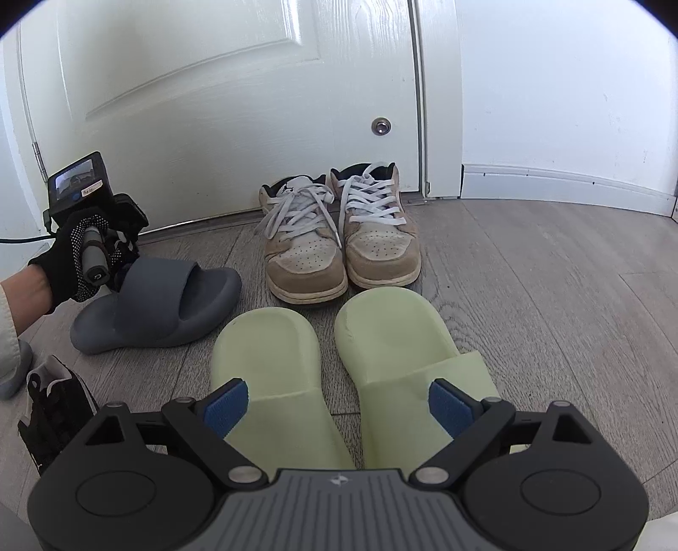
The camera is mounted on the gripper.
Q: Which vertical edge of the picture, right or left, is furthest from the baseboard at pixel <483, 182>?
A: Left
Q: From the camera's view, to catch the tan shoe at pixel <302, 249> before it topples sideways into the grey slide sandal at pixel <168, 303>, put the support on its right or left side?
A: Left
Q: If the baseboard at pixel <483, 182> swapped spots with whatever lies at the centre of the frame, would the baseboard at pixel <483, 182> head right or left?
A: Left
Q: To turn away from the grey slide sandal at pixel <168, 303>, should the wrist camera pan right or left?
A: Right
